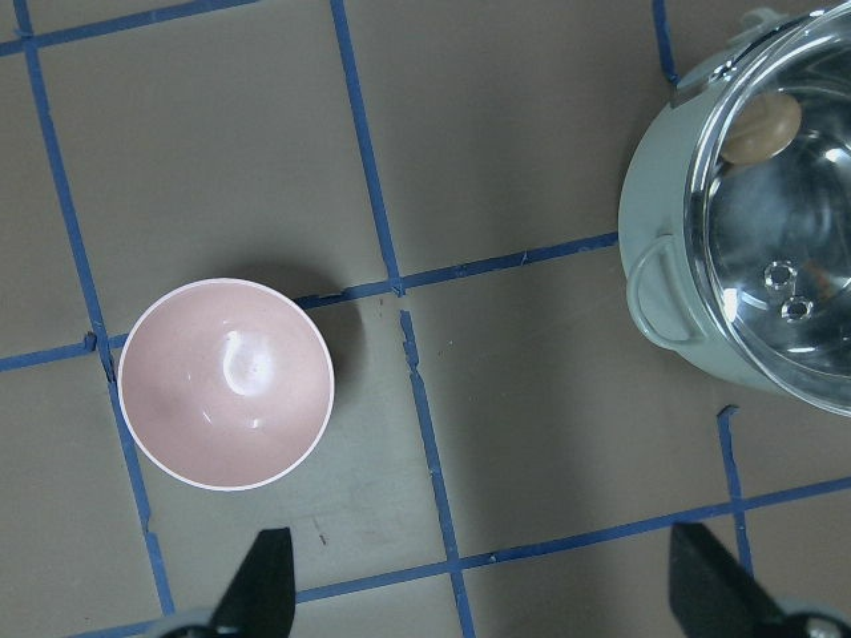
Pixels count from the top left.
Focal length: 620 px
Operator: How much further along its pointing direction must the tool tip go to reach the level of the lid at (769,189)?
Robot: 30.3 cm from the fingertips.
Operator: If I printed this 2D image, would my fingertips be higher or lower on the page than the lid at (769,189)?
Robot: The fingertips are lower in the 2D image.
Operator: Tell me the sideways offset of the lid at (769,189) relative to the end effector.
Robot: Should be 23.7 cm to the right.
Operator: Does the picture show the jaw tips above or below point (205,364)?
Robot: In the picture, the jaw tips are below point (205,364).
